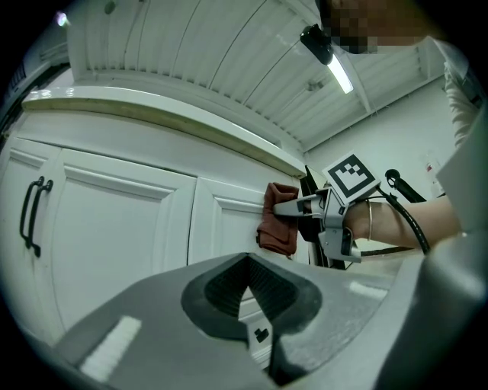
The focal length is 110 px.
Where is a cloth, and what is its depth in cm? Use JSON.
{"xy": [278, 225], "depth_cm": 21.9}
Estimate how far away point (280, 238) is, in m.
0.206
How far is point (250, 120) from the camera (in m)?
2.048
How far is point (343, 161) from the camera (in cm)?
13.1
